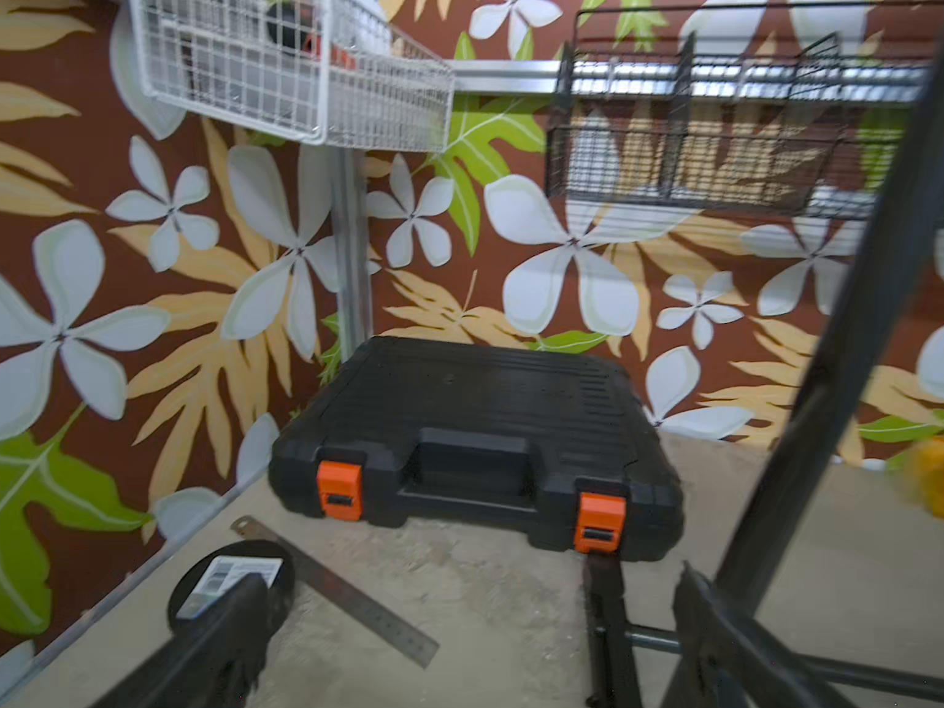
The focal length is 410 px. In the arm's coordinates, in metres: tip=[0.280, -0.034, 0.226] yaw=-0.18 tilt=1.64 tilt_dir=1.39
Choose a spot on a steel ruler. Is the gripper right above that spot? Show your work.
Steel ruler: pixel (338, 593)
Going straight down, the gripper lands: below the image
Gap right in the image ≈ -0.091 m
Gap up in the image ≈ 0.166 m
Image right, in the arm's axes = (cos(yaw), sin(yaw)) = (cos(-0.18), sin(-0.18)) = (0.984, -0.179)
Image up, in the arm's axes = (-sin(yaw), cos(yaw)) = (0.179, 0.984)
Move = gap right * image right + gap up * image up = -0.091 * (0.984, -0.179) + 0.166 * (0.179, 0.984) = (-0.060, 0.180) m
New position = tip + move = (0.280, -0.034) + (-0.060, 0.180) = (0.220, 0.146) m
Distance to move = sqrt((-0.060)^2 + 0.180^2) = 0.190 m
Lined up (within 0.02 m)? 0.190 >= 0.02, so no
